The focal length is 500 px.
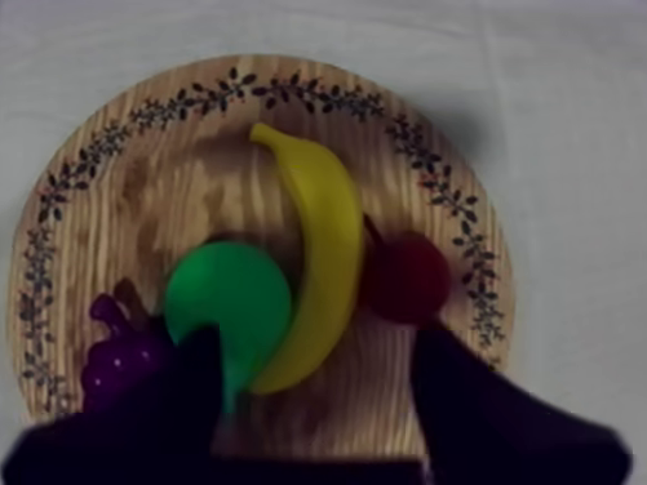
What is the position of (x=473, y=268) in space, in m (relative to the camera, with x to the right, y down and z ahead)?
(0.088, 0.016, 0.288)

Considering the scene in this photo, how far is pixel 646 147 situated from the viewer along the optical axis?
317mm

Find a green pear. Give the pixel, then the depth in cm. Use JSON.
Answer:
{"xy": [227, 299], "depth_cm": 23.4}

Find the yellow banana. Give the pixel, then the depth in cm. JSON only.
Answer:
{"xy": [322, 237], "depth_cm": 26.1}

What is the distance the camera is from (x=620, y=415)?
309 mm

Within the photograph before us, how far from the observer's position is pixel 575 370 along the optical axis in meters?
0.305

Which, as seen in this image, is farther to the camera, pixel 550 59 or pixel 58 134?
pixel 550 59

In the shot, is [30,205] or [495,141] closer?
[30,205]

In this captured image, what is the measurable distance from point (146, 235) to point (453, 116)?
0.656ft

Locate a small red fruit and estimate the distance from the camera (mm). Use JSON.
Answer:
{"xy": [406, 277], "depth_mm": 259}

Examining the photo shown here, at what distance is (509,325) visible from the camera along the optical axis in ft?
0.940

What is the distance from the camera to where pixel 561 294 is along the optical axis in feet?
1.002

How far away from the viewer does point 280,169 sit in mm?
275

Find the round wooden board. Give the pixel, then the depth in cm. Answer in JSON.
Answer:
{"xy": [264, 97], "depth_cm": 28.3}

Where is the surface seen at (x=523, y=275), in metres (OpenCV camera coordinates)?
(0.128, 0.021, 0.303)

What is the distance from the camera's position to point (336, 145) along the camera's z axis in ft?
0.944

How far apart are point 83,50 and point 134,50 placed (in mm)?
36

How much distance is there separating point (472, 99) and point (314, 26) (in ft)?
0.361

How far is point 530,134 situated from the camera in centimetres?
30.6

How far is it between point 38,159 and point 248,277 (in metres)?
0.160
